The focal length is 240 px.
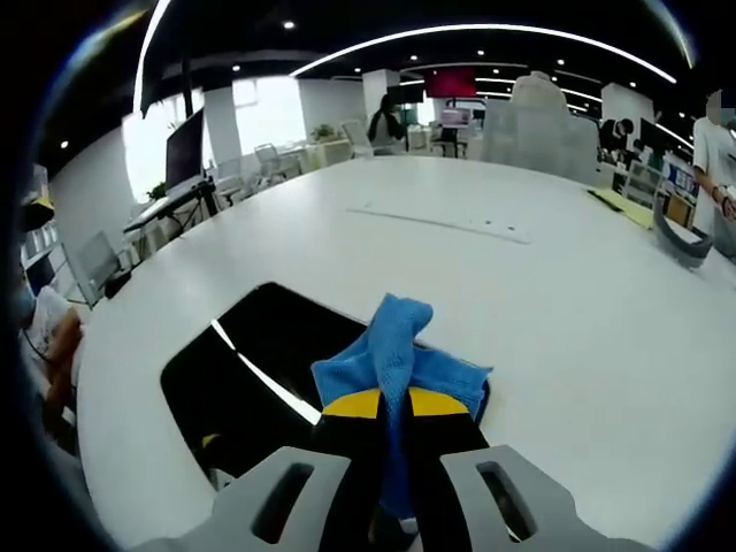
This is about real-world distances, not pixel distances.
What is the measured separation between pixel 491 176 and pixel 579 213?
271 millimetres

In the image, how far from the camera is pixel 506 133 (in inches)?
27.14

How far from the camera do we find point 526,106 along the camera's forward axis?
60.3 centimetres

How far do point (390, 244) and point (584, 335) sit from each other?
225 millimetres

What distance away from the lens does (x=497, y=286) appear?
7.96 inches

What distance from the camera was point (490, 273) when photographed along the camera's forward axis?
0.220 m

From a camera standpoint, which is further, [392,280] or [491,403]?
[392,280]

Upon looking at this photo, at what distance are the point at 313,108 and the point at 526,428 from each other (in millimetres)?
6123

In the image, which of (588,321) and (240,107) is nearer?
(588,321)

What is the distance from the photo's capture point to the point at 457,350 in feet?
0.510

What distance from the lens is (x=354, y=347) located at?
0.144 m

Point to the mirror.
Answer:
(247,385)

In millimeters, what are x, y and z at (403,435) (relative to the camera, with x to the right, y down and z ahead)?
(8, 64, 88)

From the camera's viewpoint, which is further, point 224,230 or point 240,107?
point 240,107

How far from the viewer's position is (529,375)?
129 millimetres

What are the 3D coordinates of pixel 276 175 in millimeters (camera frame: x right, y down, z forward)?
(-1810, -1811, 3506)

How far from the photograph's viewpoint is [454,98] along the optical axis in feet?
7.095

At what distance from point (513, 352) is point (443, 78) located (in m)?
2.998
